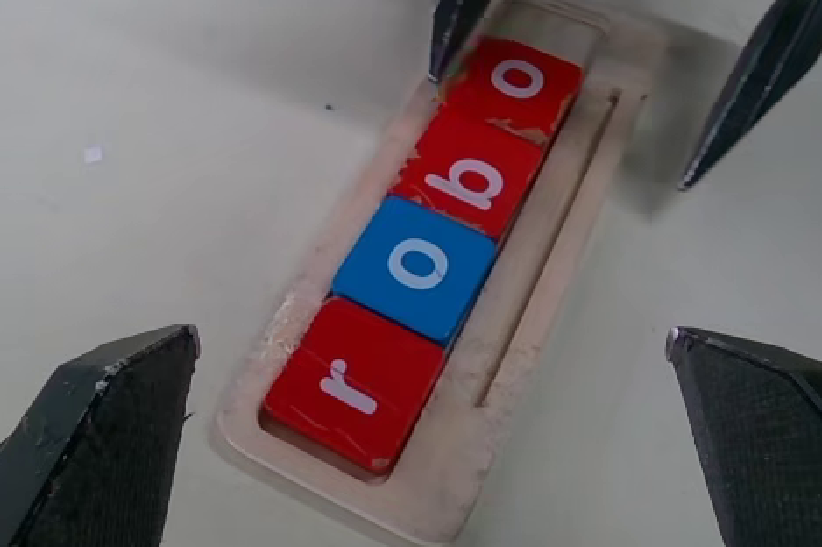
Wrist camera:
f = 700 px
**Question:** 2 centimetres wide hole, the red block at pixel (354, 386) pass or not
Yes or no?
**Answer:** No

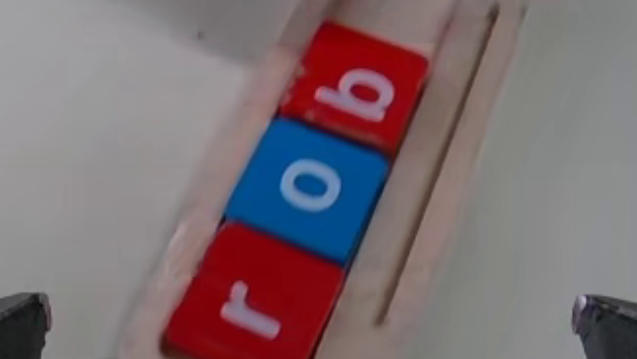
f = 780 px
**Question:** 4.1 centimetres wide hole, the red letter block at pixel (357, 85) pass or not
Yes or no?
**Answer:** Yes

